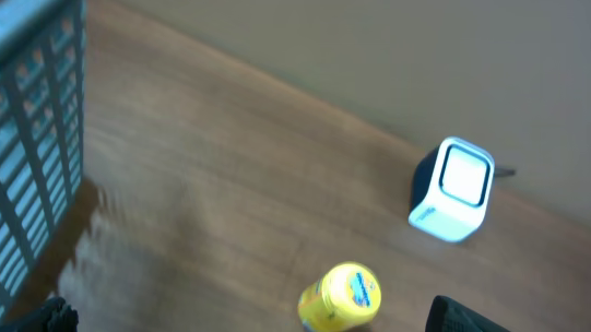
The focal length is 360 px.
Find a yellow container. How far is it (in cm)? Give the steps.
Location: (339, 300)
Endpoints: (328, 272), (349, 328)
Span in pixels = √((349 − 328)² + (328 − 272)²) = 60 px
True span ≈ 5.6 cm
Depth = focal length × true span ÷ span in pixels = 360 × 5.6 ÷ 60 = 33.6 cm
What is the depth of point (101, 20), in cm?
58.6
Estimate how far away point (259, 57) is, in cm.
61.8
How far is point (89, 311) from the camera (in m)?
0.352
